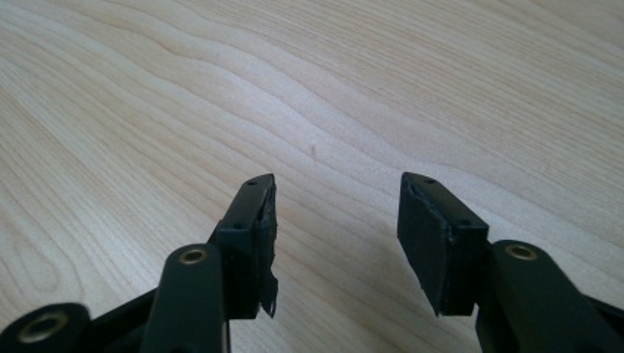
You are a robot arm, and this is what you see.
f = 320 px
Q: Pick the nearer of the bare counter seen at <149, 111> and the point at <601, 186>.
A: the point at <601, 186>
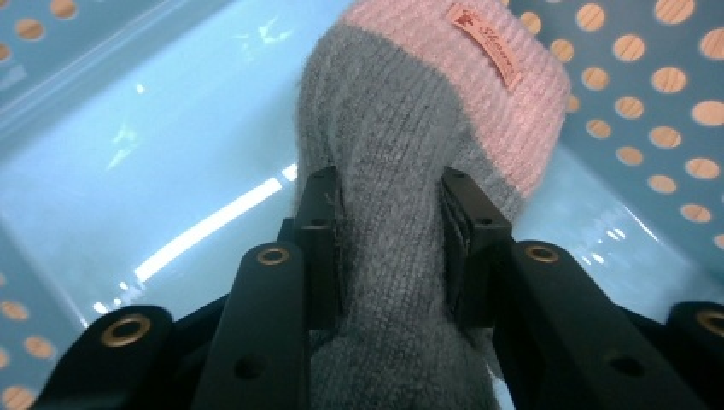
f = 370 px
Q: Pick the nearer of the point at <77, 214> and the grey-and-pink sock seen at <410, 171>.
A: the grey-and-pink sock seen at <410, 171>
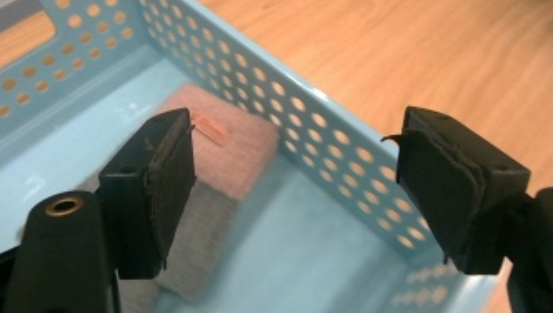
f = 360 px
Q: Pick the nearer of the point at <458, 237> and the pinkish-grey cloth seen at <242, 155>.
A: the point at <458, 237>
